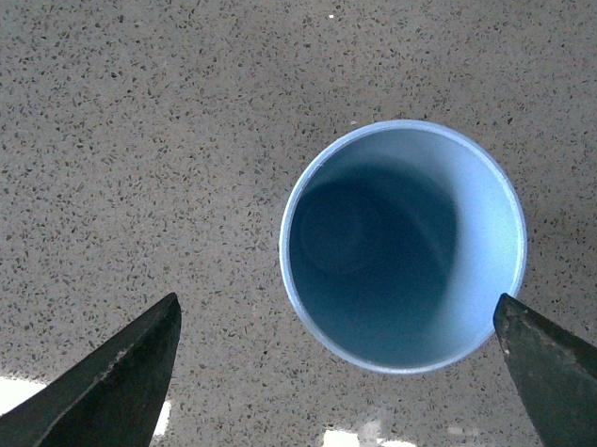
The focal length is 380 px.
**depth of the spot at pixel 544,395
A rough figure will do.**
8 cm

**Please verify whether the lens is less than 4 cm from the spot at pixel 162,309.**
No

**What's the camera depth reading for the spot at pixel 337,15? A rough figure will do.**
22 cm

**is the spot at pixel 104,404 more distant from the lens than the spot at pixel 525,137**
No

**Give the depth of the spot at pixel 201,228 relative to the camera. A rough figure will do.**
21 cm

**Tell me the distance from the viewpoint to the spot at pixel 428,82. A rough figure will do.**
22 cm

